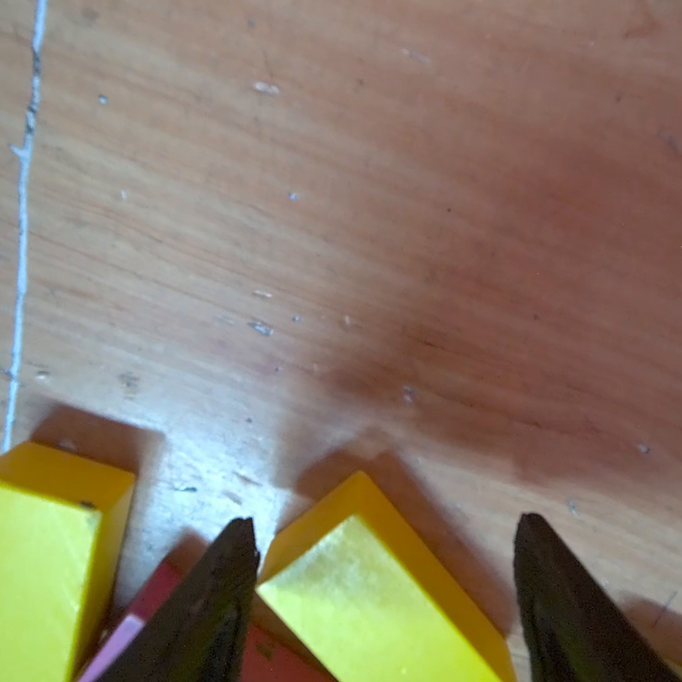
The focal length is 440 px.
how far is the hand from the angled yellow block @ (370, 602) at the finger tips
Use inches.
The angled yellow block @ (370, 602) is 0.7 in away.
